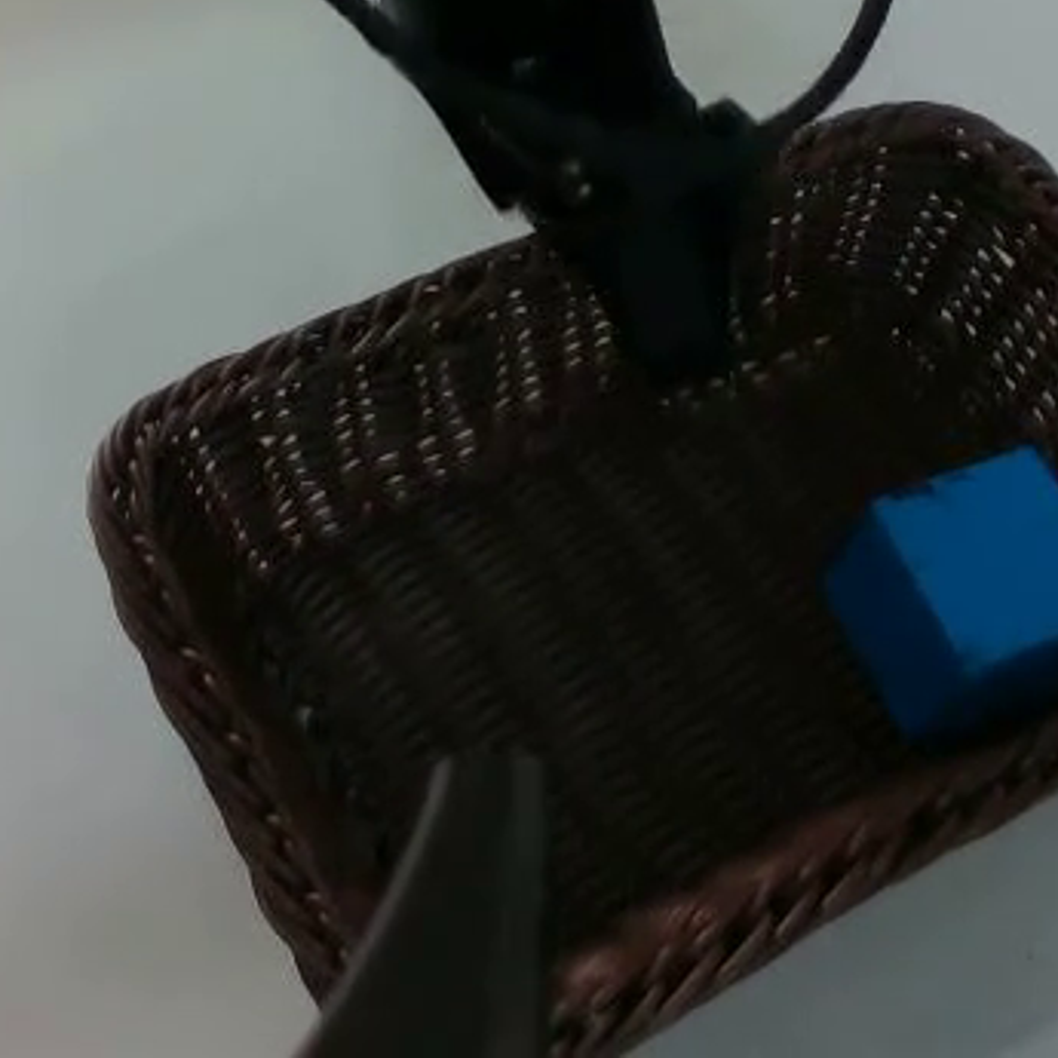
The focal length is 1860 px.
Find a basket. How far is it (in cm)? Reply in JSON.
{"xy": [409, 535], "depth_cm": 52.6}
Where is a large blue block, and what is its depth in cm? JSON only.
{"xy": [976, 596], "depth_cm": 46.6}
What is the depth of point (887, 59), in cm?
66.8
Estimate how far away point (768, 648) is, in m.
0.52
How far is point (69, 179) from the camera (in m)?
0.60
